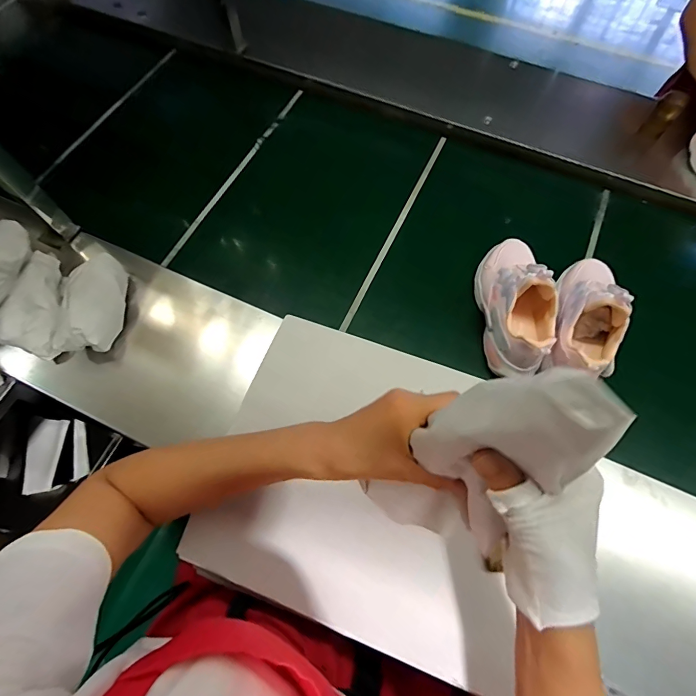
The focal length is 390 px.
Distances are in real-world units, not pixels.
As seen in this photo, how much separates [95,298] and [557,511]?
0.567 m

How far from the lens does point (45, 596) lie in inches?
9.75

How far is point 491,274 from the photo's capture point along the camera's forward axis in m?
0.591

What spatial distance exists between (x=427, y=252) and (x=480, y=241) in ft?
0.306

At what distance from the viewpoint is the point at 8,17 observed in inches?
18.17

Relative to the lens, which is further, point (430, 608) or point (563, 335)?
point (563, 335)

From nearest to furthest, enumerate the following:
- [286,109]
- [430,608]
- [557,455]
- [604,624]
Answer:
[557,455]
[430,608]
[604,624]
[286,109]

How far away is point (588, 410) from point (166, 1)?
1.261m

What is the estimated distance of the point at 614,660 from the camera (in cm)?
44.8

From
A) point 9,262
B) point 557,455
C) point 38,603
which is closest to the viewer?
point 557,455

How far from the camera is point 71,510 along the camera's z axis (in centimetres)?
33.1

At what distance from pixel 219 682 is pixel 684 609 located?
1.690ft

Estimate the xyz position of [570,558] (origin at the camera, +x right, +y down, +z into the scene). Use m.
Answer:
(0.131, 0.123, 0.230)

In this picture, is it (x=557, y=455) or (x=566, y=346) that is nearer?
(x=557, y=455)

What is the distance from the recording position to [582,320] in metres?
0.539

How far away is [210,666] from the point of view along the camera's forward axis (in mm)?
251

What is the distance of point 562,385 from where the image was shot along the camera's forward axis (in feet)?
0.613

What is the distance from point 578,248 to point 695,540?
438 mm

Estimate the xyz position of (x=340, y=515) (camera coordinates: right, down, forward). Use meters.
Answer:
(-0.008, 0.178, 0.415)

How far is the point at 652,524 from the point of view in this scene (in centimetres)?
47.6

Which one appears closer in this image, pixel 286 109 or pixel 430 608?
pixel 430 608

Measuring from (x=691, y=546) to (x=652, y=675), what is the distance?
14.8 centimetres

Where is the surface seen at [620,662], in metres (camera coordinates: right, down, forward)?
(0.309, 0.357, 0.446)
